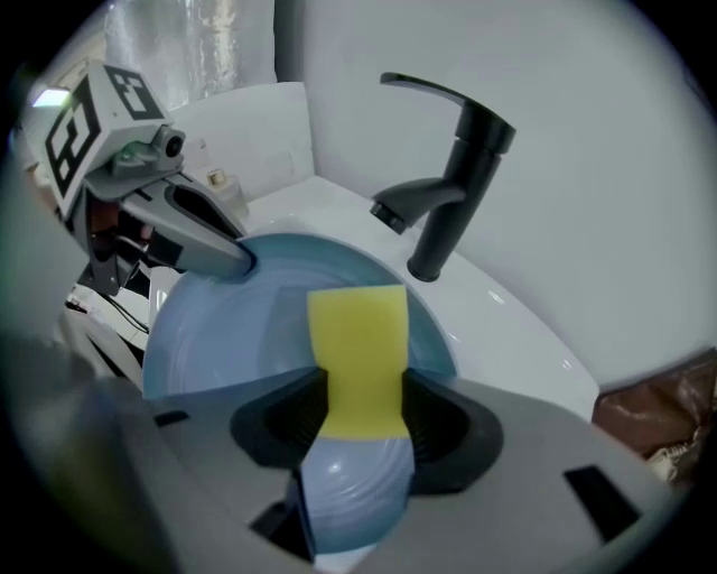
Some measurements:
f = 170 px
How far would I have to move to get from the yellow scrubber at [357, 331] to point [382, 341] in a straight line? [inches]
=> 0.7 in
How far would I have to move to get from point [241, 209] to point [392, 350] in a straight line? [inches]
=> 13.2 in
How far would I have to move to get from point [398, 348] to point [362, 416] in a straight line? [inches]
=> 2.2 in
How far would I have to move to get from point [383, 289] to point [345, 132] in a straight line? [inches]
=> 13.8 in
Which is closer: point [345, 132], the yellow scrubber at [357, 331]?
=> the yellow scrubber at [357, 331]
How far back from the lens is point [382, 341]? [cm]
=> 10.6 cm
